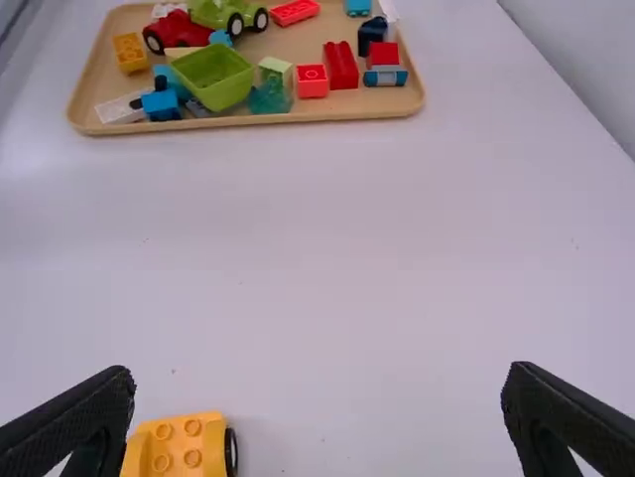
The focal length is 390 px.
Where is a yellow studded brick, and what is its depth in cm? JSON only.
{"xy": [131, 53], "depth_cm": 43.8}
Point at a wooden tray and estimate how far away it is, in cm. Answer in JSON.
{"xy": [299, 116], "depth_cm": 40.1}
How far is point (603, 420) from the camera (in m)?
0.064
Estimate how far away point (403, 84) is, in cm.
44.2
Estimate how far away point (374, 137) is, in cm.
39.8
